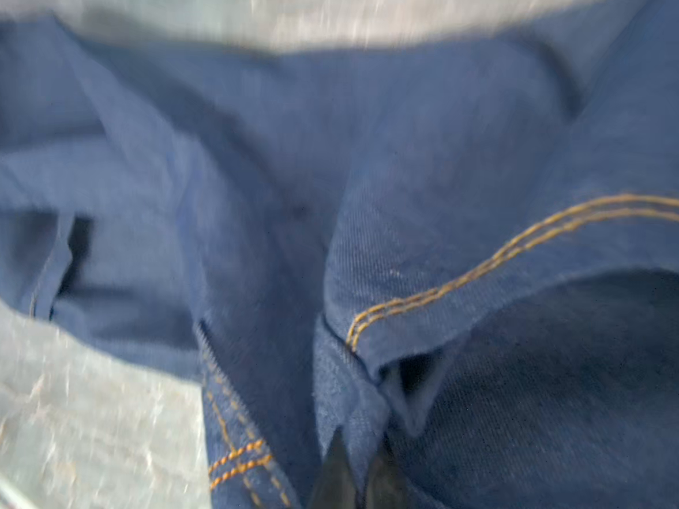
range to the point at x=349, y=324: 11.4 cm
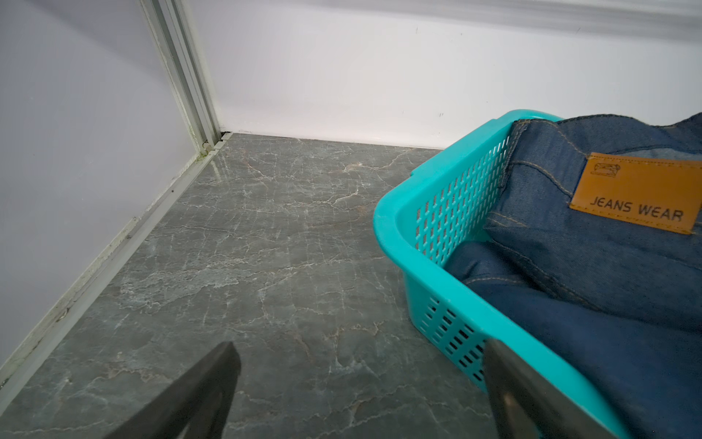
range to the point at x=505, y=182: 22.7 cm
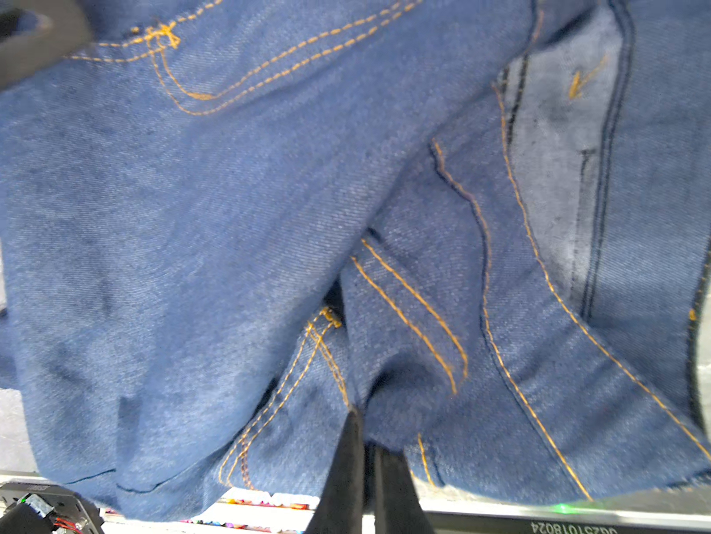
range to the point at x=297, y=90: 10.5 cm
